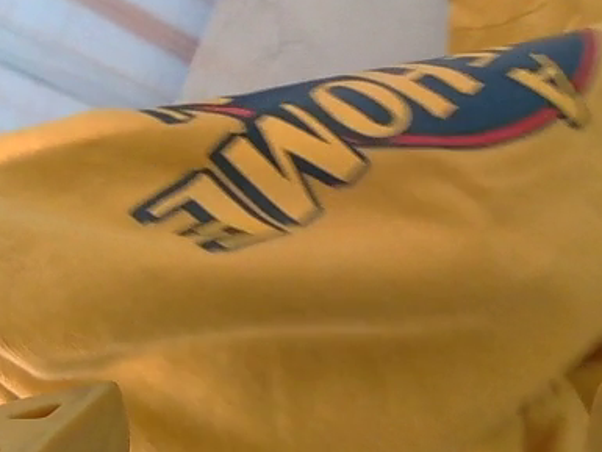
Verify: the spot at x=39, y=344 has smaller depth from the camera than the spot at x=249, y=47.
Yes
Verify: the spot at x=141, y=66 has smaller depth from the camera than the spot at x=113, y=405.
No
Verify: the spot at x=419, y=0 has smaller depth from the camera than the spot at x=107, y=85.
Yes
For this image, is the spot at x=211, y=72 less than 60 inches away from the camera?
Yes
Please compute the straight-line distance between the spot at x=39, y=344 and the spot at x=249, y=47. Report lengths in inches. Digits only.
23.3
